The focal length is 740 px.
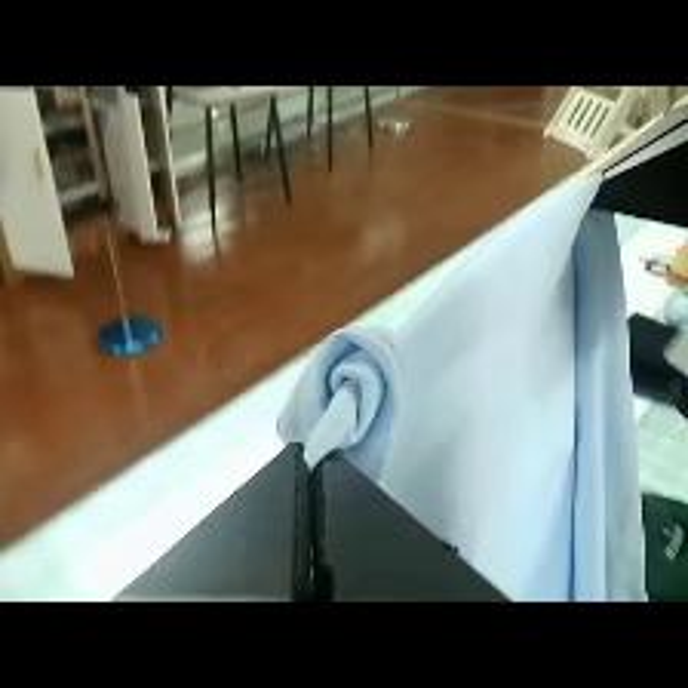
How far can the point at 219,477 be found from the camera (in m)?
1.03

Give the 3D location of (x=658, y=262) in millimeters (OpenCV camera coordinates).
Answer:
(708, -196, 1545)

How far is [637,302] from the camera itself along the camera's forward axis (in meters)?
1.41

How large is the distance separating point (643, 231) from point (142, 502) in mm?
1277

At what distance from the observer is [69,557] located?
914mm

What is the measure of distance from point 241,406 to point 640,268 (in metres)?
0.90

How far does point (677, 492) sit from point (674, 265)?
2.128ft

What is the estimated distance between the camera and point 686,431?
1132 millimetres

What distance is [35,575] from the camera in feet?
2.92

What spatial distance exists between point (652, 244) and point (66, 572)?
53.61 inches

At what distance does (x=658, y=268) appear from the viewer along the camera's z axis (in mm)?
1522

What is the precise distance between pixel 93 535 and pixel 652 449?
802 millimetres

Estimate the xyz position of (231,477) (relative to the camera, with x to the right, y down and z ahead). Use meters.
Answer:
(-0.124, 0.171, 1.035)

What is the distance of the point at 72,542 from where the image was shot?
3.067ft

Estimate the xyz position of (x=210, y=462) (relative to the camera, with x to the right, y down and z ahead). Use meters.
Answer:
(-0.158, 0.153, 1.060)

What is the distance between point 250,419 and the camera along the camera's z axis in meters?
1.14

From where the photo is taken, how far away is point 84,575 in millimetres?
892
